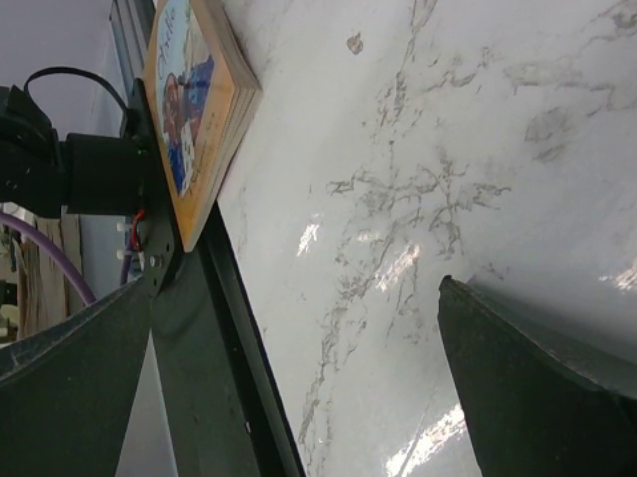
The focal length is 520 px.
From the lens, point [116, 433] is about 0.121m away.
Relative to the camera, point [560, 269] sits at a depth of 0.126m.
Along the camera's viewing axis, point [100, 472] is 0.112m out.
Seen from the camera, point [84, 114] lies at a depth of 0.713m.
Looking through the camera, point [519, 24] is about 0.135m away.
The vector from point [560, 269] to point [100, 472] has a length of 0.115m.
